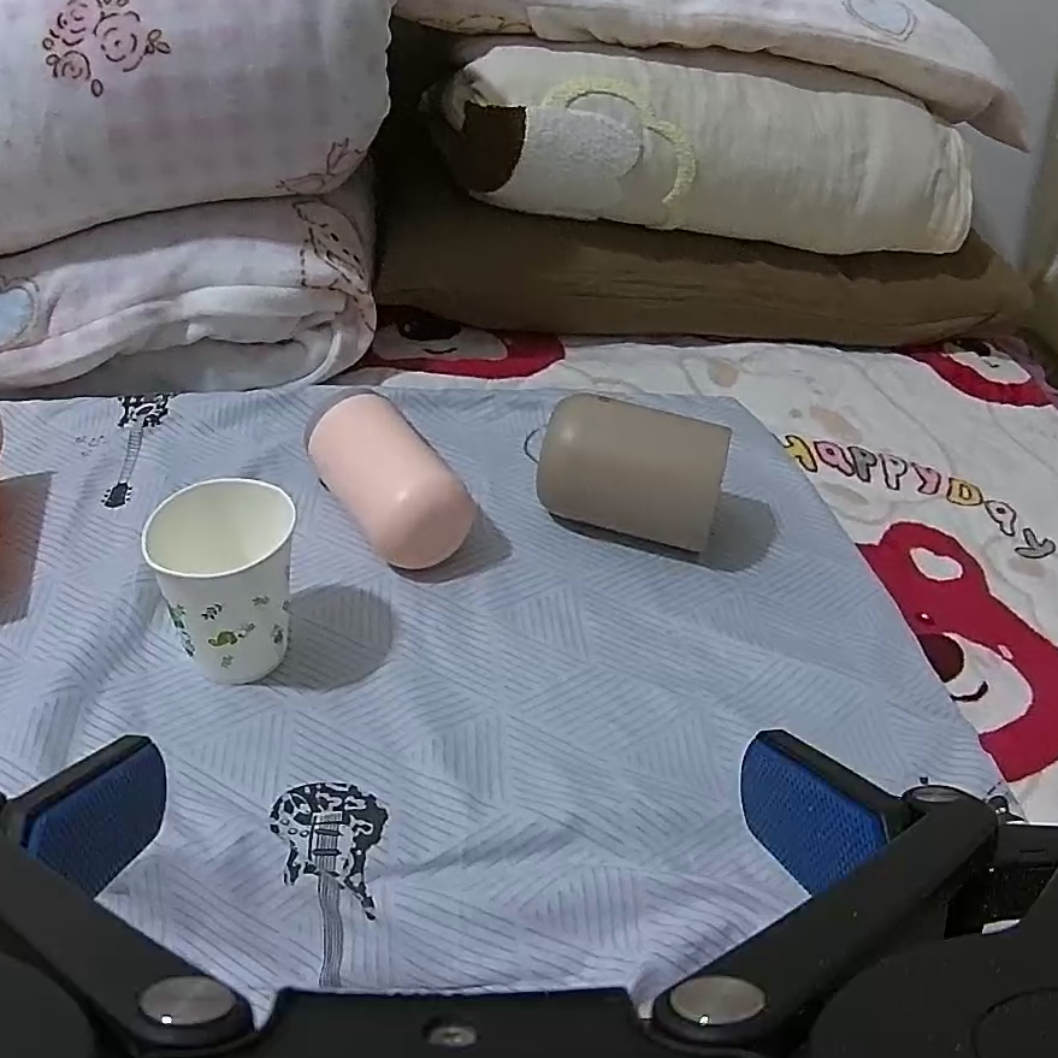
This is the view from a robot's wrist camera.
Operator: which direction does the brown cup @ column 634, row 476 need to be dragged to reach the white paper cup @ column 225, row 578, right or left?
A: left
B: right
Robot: A
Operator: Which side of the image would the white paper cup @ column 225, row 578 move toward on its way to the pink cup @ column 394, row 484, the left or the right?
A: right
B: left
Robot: A
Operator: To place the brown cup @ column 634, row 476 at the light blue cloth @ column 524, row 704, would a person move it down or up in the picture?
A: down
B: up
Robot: A
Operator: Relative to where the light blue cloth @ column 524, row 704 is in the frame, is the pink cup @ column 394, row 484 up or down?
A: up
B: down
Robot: A
